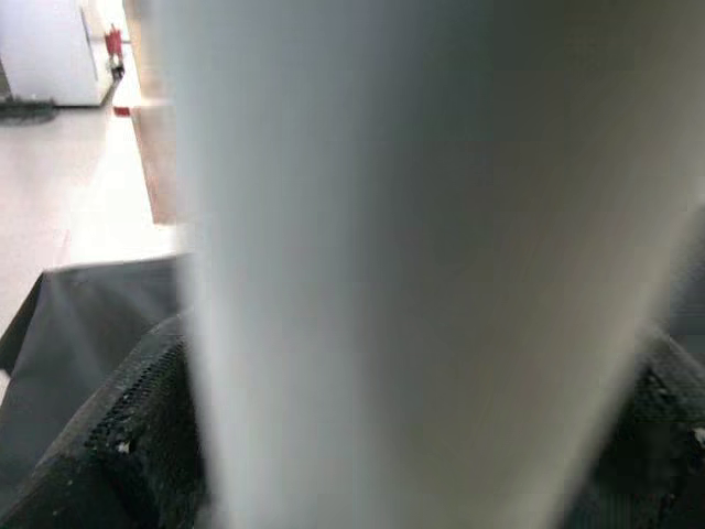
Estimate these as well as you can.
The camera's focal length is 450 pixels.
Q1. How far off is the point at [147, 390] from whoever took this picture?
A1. around 62 millimeters

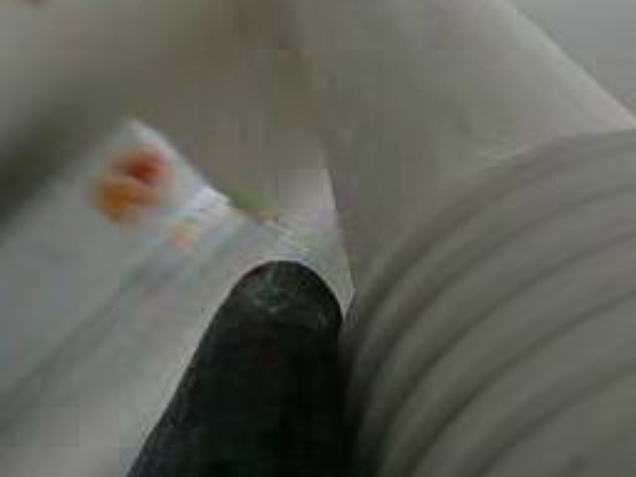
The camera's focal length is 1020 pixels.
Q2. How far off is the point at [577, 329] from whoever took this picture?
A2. around 65 millimeters

